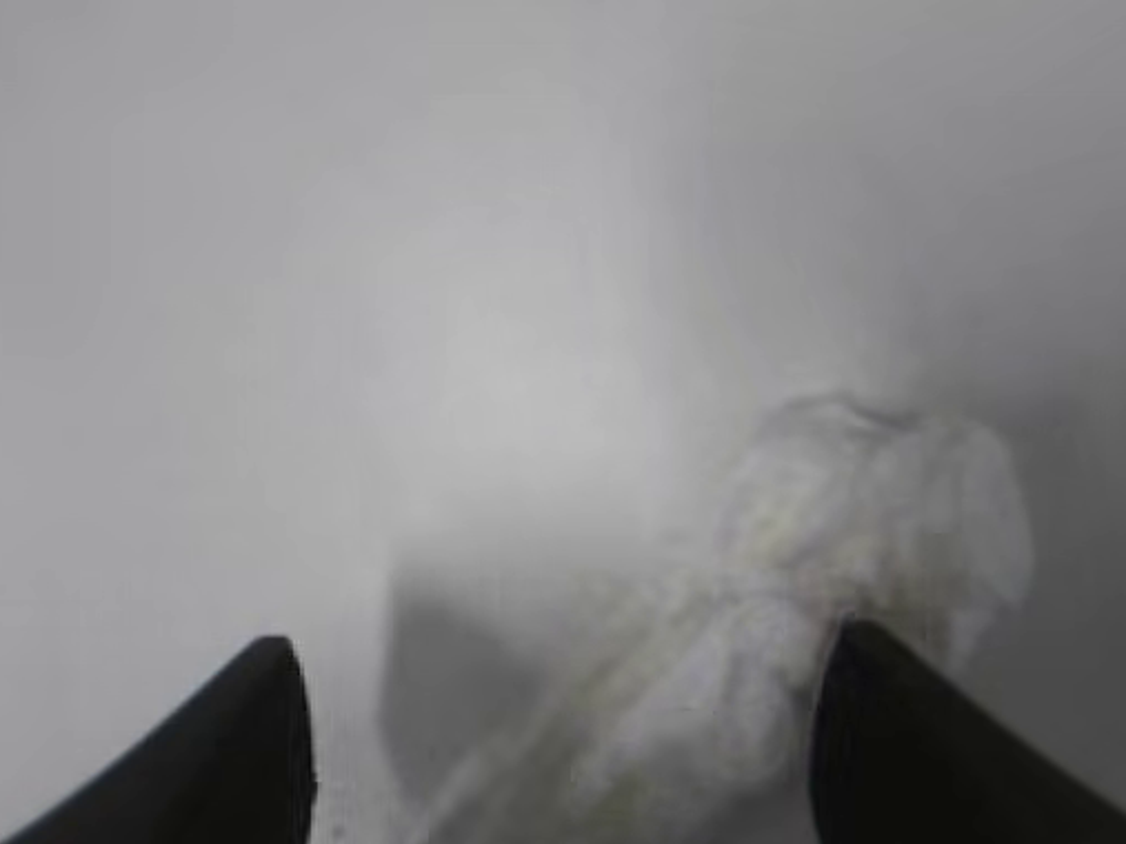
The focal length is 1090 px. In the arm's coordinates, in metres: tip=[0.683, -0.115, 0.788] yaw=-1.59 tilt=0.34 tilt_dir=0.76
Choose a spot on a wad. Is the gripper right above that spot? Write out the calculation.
Wad: pixel (749, 665)
Going straight down, the gripper lands at: (576, 701)
Gap right in the image ≈ 0.019 m
Gap up in the image ≈ 0.006 m
Image right, in the arm's axes = (cos(yaw), sin(yaw)) = (cos(-1.59), sin(-1.59)) = (-0.019, -1.000)
Image up, in the arm's axes = (-sin(yaw), cos(yaw)) = (1.000, -0.019)
Move = gap right × image right + gap up × image up = 0.019 × (-0.019, -1.000) + 0.006 × (1.000, -0.019) = (0.006, -0.019) m
New position = tip + move = (0.683, -0.115) + (0.006, -0.019) = (0.689, -0.134) m
Distance to move = √(0.006² + (-0.019)²) = 0.01992 m
Lined up (within 0.02 m)? 0.01992 < 0.02, so yes
